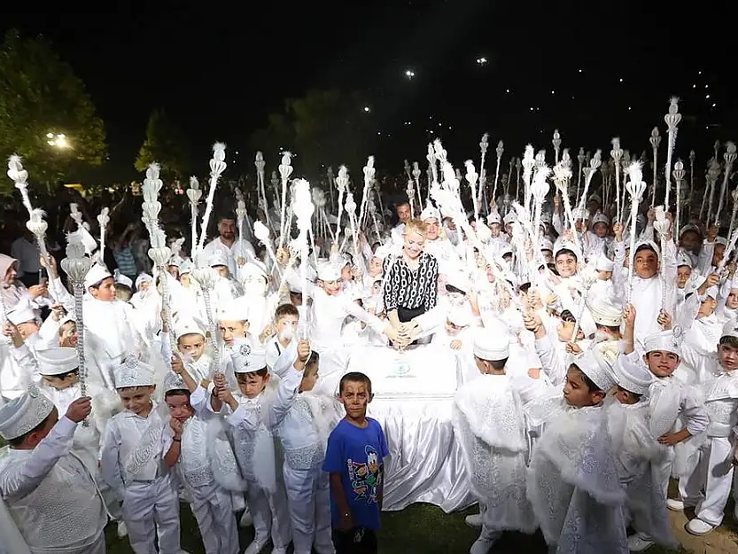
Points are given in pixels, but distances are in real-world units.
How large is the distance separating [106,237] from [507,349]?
7595 millimetres

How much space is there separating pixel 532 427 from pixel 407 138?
21229mm

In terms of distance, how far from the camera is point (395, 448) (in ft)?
13.9

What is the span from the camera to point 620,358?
10.9ft

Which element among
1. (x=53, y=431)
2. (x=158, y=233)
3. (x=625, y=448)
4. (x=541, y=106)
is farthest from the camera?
(x=541, y=106)

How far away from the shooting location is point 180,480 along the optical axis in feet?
12.9

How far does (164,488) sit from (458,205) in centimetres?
332

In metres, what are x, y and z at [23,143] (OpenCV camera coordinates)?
(-11.99, -4.67, 20.05)

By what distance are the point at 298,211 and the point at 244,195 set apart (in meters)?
9.88

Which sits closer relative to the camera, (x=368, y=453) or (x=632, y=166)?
(x=368, y=453)

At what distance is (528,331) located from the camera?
4439 mm

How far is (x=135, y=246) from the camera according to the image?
30.4 ft

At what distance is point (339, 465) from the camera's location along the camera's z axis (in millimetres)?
3391

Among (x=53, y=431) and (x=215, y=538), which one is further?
(x=215, y=538)

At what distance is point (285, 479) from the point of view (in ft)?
11.9

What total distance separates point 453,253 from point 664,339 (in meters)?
3.57

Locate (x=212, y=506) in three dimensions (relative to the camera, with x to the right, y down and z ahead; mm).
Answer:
(-1039, 1532, 3743)

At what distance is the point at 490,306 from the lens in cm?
536

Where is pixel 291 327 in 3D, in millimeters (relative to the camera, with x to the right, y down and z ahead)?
(-642, 426, 4676)

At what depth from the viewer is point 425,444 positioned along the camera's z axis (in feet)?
14.1

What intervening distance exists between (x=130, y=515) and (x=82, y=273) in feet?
5.06

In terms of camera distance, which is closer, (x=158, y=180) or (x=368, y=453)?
(x=368, y=453)

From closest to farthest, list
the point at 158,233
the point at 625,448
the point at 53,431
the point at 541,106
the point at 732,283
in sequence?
the point at 53,431 < the point at 625,448 < the point at 158,233 < the point at 732,283 < the point at 541,106
